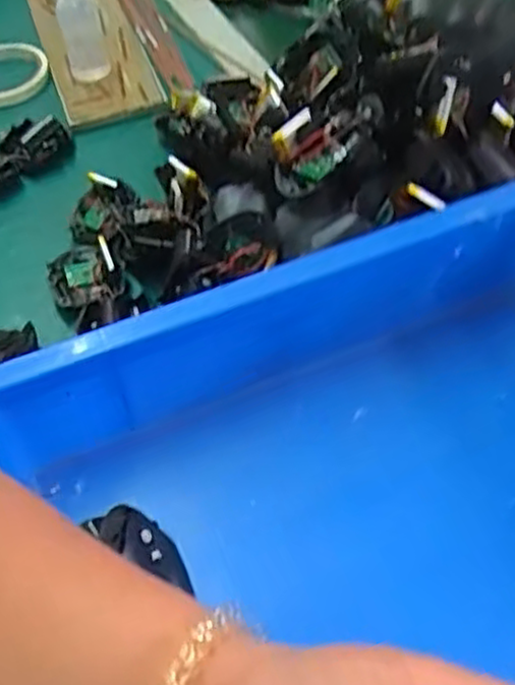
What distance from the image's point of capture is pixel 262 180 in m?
0.507

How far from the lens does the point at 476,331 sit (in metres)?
0.479

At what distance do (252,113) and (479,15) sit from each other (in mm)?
159

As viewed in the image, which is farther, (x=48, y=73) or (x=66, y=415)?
(x=48, y=73)

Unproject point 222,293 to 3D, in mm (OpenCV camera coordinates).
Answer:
(-20, -27, 414)

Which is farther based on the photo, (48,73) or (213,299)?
(48,73)

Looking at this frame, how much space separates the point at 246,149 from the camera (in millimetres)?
504

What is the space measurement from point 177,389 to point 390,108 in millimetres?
231

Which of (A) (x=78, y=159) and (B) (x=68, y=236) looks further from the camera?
(A) (x=78, y=159)

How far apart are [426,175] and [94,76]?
0.380 metres

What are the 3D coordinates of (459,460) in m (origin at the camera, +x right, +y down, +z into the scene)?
(0.115, 0.068, 0.432)

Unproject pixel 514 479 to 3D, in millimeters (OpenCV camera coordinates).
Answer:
(143, 77, 423)

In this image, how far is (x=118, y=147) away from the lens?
0.641 meters

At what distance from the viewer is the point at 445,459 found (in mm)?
432

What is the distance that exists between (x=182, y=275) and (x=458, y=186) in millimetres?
174

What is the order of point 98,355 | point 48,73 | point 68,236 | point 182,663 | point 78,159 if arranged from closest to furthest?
1. point 182,663
2. point 98,355
3. point 68,236
4. point 78,159
5. point 48,73

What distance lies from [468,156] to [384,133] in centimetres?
5.4

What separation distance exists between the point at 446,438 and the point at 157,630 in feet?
0.865

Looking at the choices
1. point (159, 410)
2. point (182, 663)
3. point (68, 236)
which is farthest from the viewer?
point (68, 236)

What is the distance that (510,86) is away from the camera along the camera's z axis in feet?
1.800

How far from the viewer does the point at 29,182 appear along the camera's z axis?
61.2 centimetres

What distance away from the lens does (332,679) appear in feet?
0.620

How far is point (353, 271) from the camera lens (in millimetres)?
433
